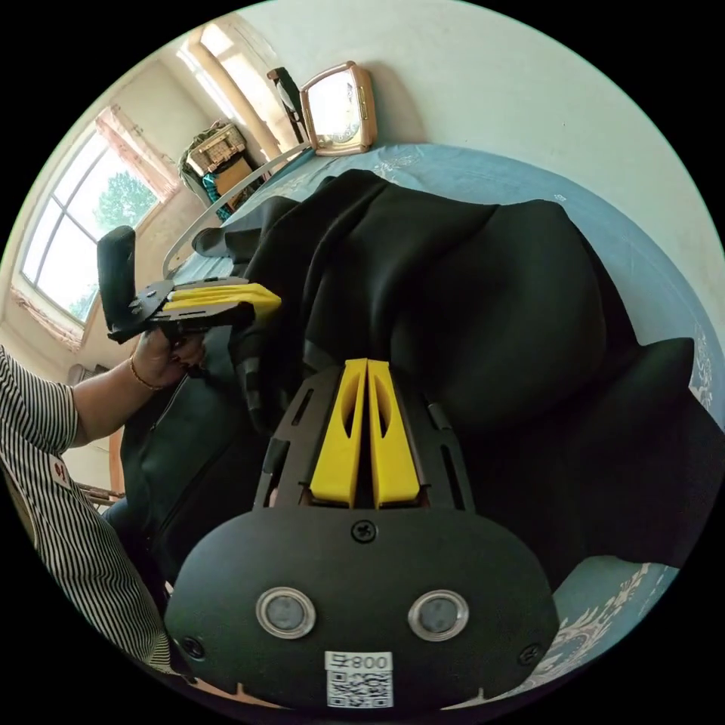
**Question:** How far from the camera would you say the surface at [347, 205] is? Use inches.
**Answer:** 10.1 in, roughly.

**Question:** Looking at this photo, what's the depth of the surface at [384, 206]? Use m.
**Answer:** Its depth is about 0.229 m.

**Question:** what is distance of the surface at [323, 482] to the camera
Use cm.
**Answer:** About 6.1 cm from the camera.

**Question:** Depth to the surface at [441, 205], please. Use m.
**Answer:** Roughly 0.197 m from the viewpoint.

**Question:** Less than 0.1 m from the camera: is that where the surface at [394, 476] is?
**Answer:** yes

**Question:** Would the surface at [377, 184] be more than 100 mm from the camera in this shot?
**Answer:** yes

